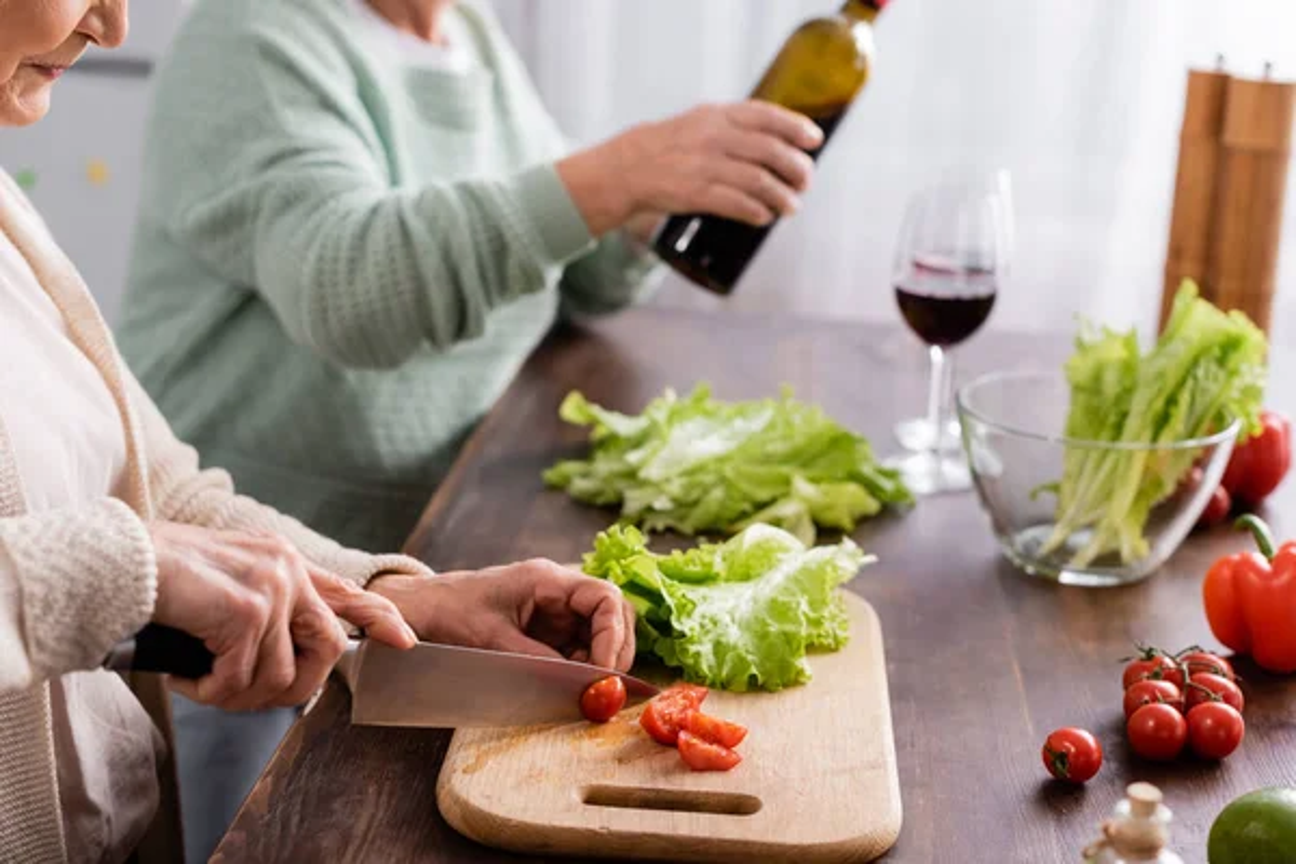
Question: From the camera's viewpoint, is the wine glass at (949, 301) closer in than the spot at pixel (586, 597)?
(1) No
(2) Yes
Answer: 1

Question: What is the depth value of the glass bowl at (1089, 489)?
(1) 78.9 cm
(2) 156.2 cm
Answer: 2

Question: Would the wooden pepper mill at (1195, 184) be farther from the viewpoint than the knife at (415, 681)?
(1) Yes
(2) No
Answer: 1

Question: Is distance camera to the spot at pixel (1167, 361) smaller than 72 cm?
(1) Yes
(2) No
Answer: 2

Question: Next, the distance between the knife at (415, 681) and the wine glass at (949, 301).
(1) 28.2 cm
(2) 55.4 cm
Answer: 2

